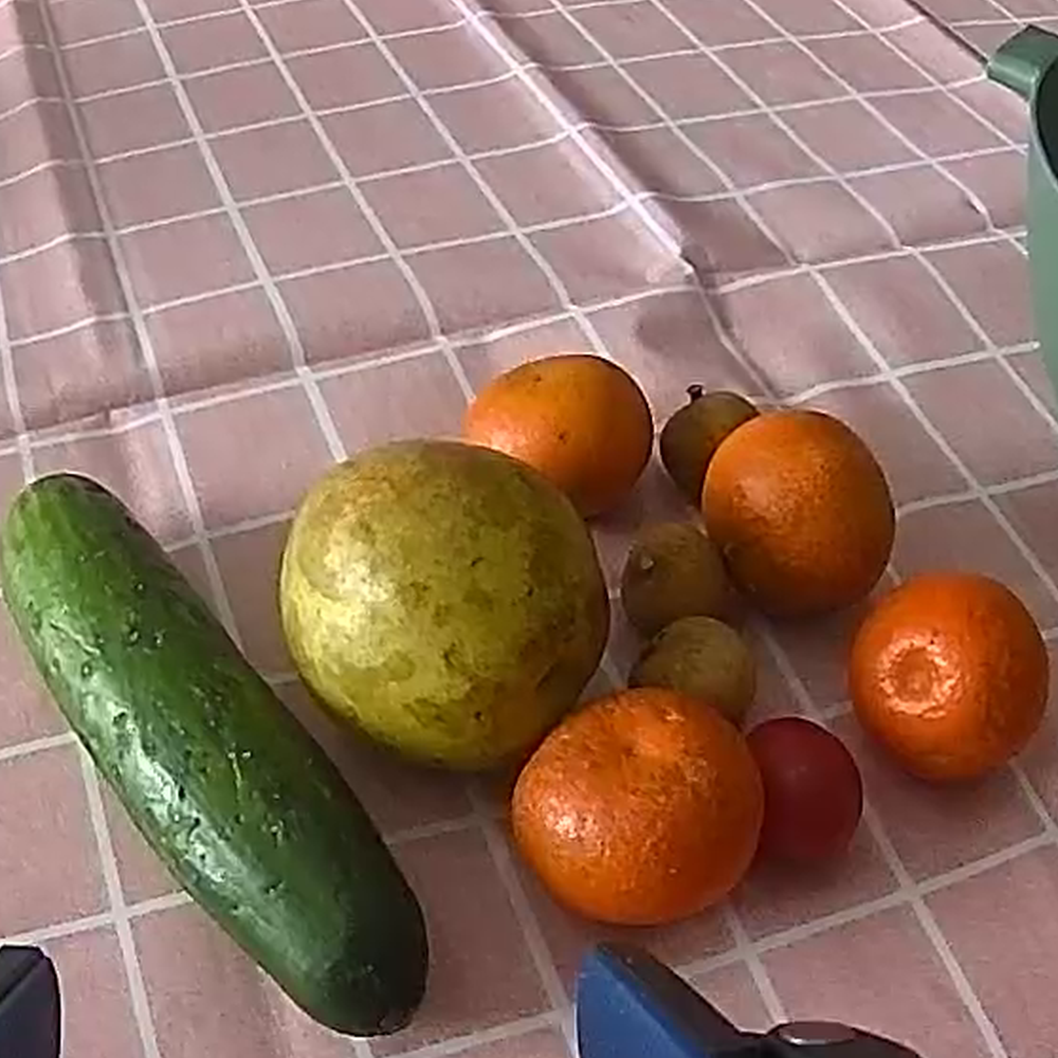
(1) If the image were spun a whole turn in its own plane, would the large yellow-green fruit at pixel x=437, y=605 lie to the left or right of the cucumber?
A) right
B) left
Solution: A) right
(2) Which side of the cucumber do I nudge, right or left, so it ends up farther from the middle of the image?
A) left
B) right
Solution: B) right
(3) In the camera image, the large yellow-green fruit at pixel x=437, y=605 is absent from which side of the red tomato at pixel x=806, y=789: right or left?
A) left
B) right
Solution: B) right
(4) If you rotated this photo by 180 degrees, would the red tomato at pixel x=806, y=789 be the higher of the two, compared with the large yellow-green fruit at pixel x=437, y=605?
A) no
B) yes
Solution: B) yes
